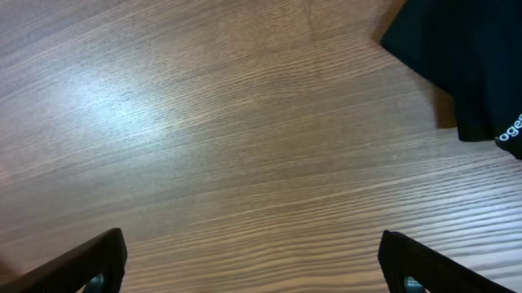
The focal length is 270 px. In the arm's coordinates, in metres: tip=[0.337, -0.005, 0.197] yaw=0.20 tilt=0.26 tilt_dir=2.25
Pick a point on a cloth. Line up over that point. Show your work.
Cloth: pixel (453, 37)
Where the gripper would land: (282, 140)
Gap right in the image ≈ 0.144 m
Gap up in the image ≈ 0.099 m
Image right, in the arm's axes = (cos(yaw), sin(yaw)) = (cos(0.20), sin(0.20)) = (0.980, 0.199)
Image up, in the arm's axes = (-sin(yaw), cos(yaw)) = (-0.199, 0.980)
Move = gap right × image right + gap up × image up = 0.144 × (0.980, 0.199) + 0.099 × (-0.199, 0.980) = (0.121, 0.126) m
Target = tip + move = (0.337, -0.005) + (0.121, 0.126) = (0.458, 0.121) m
Distance to move = √(0.121² + 0.126²) = 0.175 m
Lined up before the move (within 0.02 m)? 0.175 ≥ 0.02, so no
